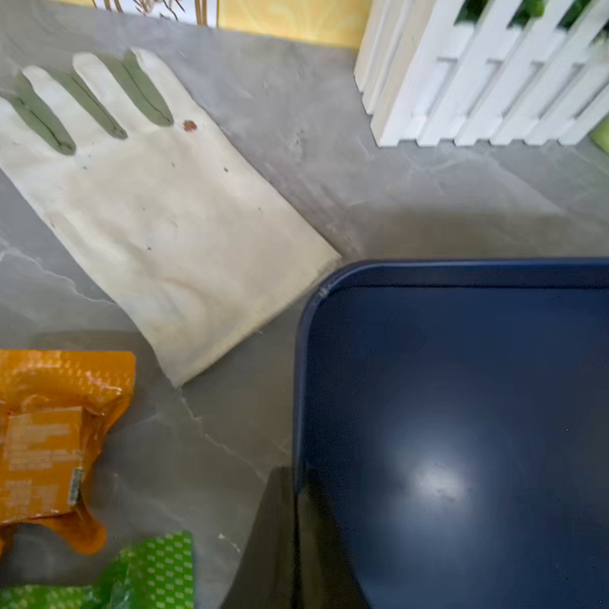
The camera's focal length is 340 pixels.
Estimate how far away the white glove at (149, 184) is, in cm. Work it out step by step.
Actual size ≈ 13.2 cm
Edges: (68, 250), (219, 129)
Size in pixels = √((219 - 68)² + (250 - 129)²) = 193 px
Depth = focal length × actual size / size in pixels = 340 × 13.2 / 193 = 23.3 cm
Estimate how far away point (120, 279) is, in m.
0.197
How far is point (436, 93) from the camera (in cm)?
25.7
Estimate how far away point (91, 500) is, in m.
0.163
